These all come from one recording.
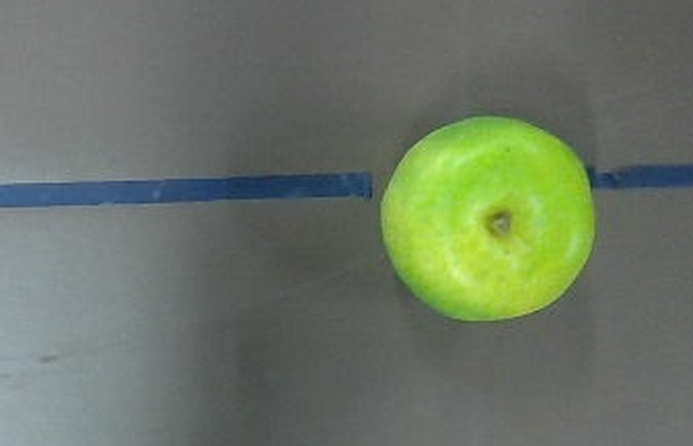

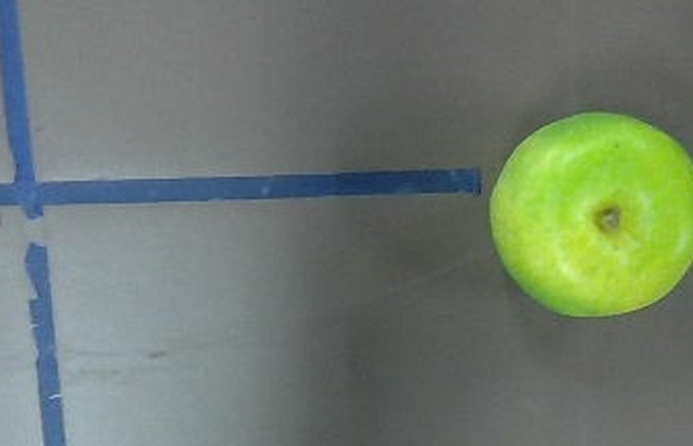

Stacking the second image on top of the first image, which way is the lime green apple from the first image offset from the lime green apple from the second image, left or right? left
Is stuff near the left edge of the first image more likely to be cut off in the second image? no
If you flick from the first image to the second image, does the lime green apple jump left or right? right
